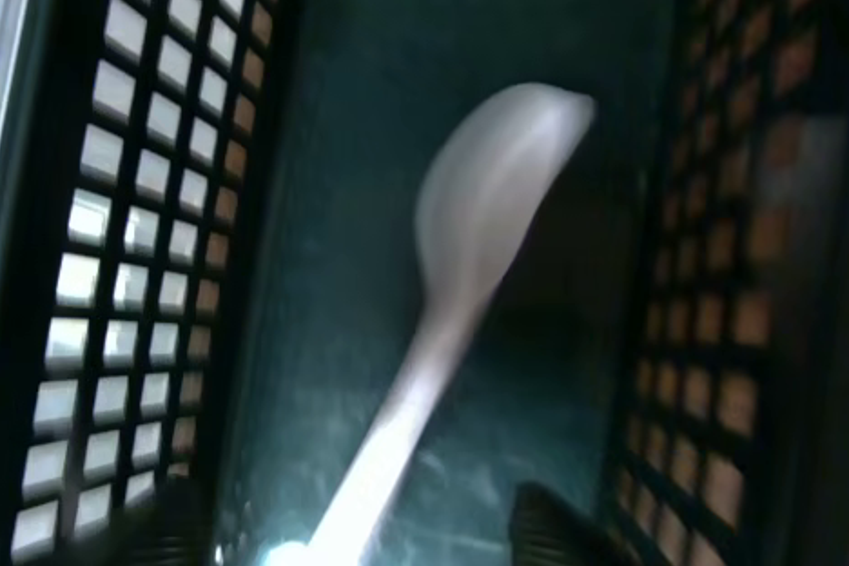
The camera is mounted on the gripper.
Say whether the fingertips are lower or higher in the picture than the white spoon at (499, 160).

Lower

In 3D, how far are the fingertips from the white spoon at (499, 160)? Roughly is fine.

About 0.10 metres

